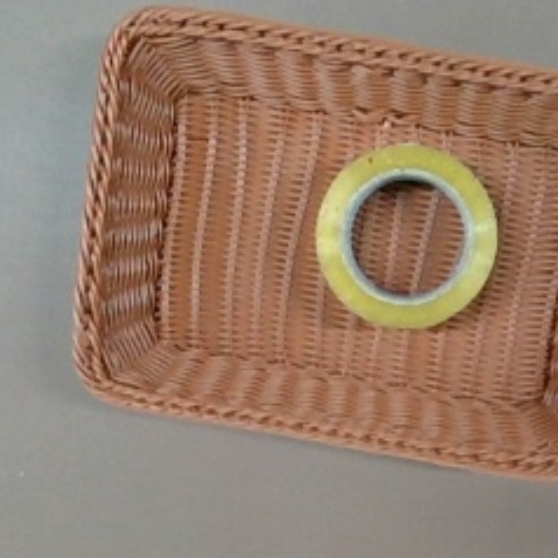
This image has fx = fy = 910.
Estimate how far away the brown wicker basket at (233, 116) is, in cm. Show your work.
Physical span: about 24.2 cm
Opposite edges: (326, 438), (396, 46)
Apparent span = sqrt((396 - 326)^2 + (438 - 46)^2) = 398 px
Distance = focal length * physical span / apparent span = 910 * 24.2 / 398 = 55.3 cm
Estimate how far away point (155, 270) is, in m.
0.620
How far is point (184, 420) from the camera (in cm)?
64.0
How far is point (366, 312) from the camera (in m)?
0.575
